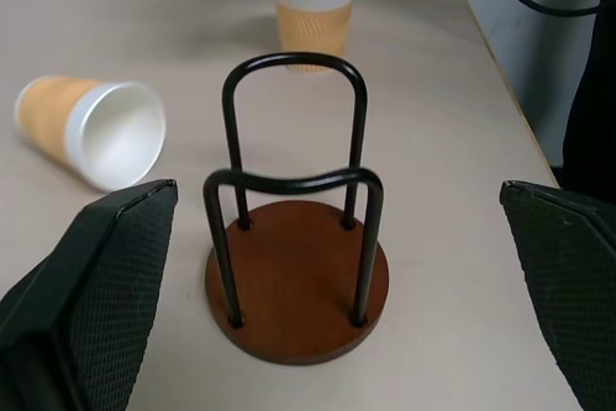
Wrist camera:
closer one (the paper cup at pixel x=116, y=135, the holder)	the holder
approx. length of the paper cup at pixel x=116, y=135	10 centimetres
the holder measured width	7 centimetres
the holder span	15 centimetres
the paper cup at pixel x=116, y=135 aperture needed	6 centimetres
